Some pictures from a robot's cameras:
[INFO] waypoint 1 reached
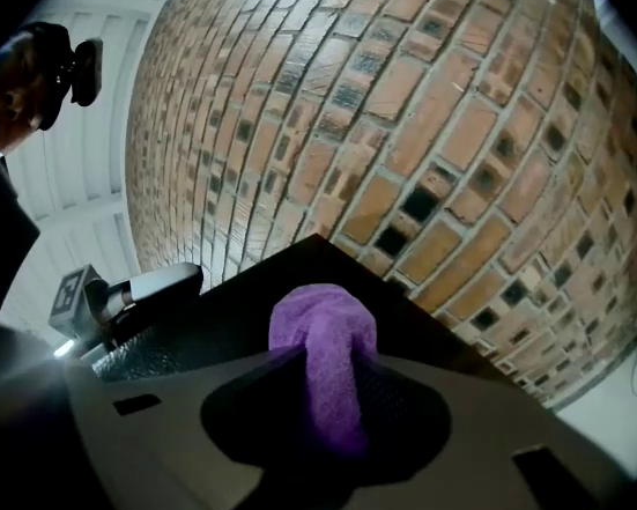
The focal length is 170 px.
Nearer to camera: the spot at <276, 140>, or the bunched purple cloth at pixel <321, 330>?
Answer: the bunched purple cloth at pixel <321, 330>
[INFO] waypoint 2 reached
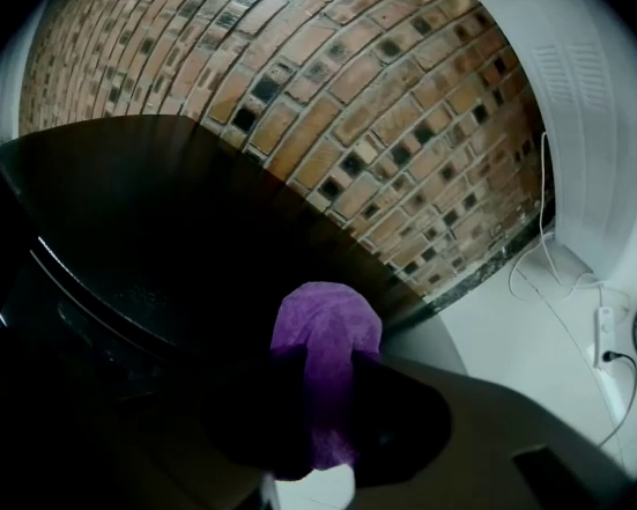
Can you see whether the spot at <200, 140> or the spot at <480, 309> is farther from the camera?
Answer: the spot at <480, 309>
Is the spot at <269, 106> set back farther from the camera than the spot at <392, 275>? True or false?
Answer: false
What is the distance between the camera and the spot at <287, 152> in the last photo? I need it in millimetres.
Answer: roughly 344 millimeters
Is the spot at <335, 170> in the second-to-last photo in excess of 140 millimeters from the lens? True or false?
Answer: true
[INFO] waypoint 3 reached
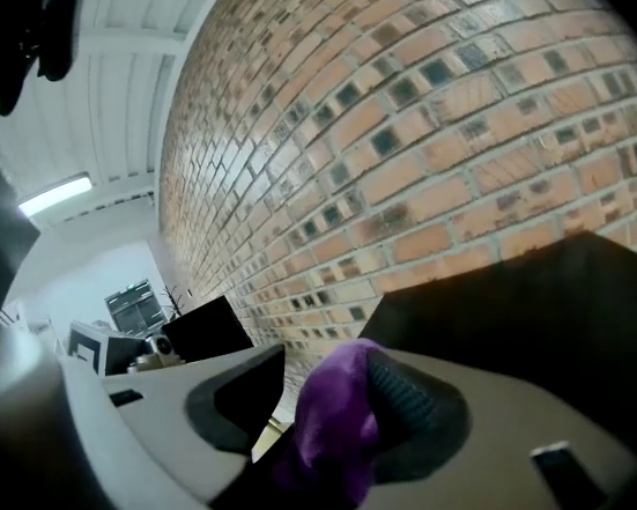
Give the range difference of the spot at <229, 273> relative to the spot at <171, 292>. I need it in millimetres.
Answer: roughly -1667 millimeters
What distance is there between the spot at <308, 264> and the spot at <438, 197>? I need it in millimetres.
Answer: roughly 343 millimeters
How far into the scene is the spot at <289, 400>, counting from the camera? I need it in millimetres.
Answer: roughly 1103 millimeters
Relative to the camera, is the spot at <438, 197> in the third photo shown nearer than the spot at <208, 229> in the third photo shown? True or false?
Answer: true
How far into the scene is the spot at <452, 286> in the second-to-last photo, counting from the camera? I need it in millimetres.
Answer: roughly 559 millimeters
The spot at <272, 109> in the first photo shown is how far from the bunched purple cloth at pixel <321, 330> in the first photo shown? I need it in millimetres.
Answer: roughly 374 millimeters
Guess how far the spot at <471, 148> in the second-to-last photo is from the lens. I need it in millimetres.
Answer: roughly 308 millimeters
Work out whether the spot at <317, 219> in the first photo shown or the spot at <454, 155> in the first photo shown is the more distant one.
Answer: the spot at <317, 219> in the first photo shown
